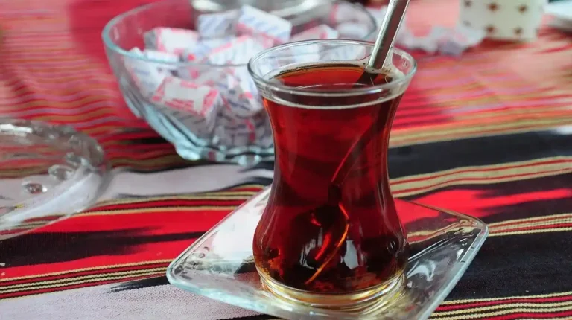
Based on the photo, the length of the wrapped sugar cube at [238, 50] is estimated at 3.5 centimetres.
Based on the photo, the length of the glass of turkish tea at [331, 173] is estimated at 9.4 centimetres.
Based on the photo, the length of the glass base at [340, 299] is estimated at 4.7 centimetres.
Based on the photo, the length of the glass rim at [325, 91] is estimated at 5.6 centimetres.
